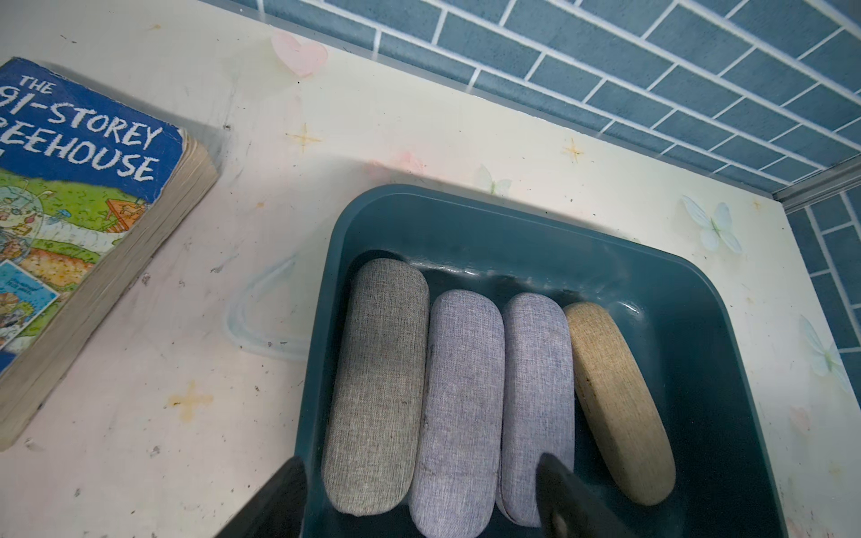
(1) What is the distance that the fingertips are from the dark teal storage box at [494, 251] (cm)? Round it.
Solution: around 20 centimetres
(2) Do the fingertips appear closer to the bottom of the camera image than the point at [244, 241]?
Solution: yes
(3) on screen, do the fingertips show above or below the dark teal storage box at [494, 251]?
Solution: below
